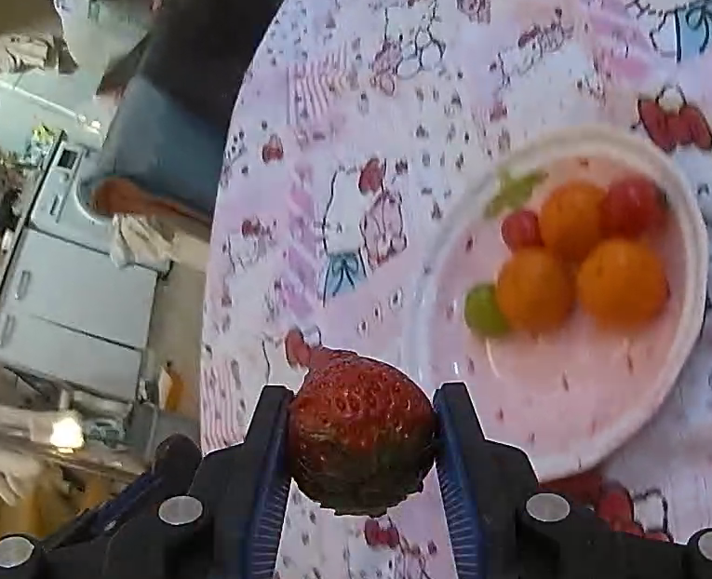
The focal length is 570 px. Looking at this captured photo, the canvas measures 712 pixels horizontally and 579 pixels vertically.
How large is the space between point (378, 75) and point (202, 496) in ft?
1.620

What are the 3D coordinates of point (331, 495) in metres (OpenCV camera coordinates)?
(-0.005, 0.040, 0.106)

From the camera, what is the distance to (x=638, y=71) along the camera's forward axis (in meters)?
0.266

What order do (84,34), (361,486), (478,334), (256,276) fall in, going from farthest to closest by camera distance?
(84,34) > (256,276) > (478,334) > (361,486)

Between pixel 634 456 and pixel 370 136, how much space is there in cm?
36.3

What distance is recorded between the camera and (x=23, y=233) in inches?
98.07

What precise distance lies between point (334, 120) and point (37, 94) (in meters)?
2.943

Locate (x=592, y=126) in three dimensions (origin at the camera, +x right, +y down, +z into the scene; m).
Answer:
(0.131, -0.089, 0.290)

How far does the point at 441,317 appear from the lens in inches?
14.38

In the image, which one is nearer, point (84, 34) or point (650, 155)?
point (650, 155)

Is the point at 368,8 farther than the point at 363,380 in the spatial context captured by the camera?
Yes

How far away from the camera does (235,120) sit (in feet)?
2.056

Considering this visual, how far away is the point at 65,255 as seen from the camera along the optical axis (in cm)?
258.7

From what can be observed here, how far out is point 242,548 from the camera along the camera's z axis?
0.241 feet

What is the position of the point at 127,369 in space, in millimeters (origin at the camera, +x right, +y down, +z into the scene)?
(-1094, 392, 2594)

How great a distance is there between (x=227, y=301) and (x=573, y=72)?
0.384 m

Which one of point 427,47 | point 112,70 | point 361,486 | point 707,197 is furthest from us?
point 112,70

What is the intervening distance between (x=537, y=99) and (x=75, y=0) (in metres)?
1.152

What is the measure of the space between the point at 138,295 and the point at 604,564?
293.6cm

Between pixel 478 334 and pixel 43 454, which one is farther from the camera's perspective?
pixel 43 454

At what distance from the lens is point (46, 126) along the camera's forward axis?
9.289 feet

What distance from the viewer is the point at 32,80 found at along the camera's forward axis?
8.905 ft

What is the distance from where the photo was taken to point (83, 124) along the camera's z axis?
2.842 metres
